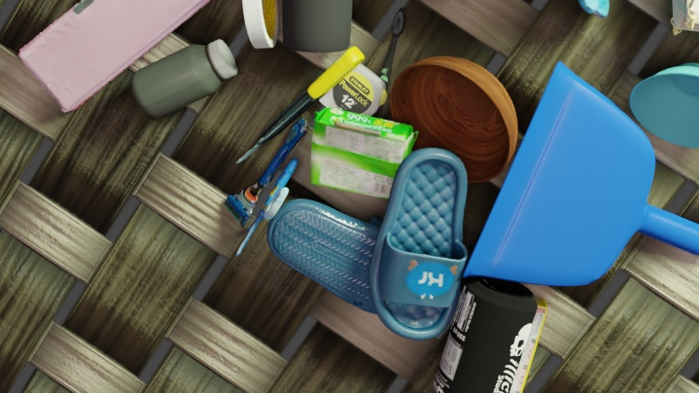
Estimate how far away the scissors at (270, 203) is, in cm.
98.2
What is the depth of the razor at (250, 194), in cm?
101.5
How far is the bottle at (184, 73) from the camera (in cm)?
99.0
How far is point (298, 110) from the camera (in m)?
0.977
